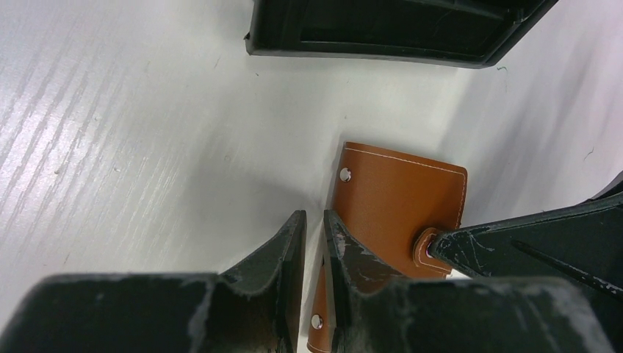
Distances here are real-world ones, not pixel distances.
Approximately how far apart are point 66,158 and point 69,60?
0.03 m

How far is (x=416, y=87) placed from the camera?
172mm

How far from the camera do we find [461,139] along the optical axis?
0.19 meters

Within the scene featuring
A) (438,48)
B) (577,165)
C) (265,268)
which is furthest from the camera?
(577,165)

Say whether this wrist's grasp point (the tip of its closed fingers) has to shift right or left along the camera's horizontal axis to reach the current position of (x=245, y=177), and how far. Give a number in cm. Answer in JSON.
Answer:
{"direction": "left", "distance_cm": 2.9}

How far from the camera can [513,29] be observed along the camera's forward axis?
0.441ft

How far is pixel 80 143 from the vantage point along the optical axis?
0.363 feet

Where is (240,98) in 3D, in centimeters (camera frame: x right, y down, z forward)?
(-3.2, -3.3, 13.2)

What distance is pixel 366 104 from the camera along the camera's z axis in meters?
0.16

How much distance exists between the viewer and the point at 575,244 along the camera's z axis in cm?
13.3

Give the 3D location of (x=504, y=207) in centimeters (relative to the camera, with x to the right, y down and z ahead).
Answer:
(13.2, 2.1, 22.2)

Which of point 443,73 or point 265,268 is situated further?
point 443,73

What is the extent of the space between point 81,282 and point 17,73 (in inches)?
4.22

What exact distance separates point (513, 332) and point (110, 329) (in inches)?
1.52

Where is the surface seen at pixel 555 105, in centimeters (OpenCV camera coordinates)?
(17.5, -5.3, 23.0)

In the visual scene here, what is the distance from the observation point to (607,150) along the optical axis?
27.4 centimetres

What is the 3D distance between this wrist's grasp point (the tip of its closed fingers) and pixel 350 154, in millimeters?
35

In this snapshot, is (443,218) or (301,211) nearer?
(301,211)

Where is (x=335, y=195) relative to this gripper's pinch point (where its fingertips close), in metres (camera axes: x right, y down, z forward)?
(0.011, -0.010, 0.006)

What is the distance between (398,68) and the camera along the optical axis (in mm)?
165

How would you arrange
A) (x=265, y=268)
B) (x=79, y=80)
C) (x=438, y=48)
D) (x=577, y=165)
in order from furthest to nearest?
(x=577, y=165)
(x=438, y=48)
(x=79, y=80)
(x=265, y=268)

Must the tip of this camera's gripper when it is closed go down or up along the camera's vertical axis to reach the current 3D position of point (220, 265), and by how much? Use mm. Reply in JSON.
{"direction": "down", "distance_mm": 20}

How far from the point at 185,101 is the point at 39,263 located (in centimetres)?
7.7

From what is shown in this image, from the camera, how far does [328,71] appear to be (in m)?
0.15

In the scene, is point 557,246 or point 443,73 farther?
point 443,73

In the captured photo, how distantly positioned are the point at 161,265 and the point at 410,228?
118mm

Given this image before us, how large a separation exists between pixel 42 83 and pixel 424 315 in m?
0.13
